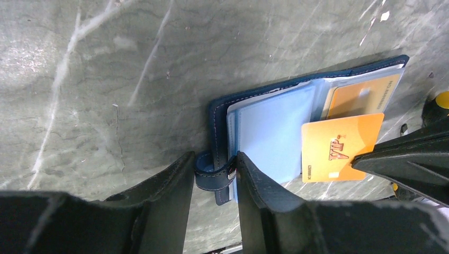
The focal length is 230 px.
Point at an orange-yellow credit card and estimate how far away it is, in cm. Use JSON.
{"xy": [339, 138], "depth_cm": 17.2}
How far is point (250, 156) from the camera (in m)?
0.160
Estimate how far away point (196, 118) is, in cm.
13.5
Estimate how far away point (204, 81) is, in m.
0.122
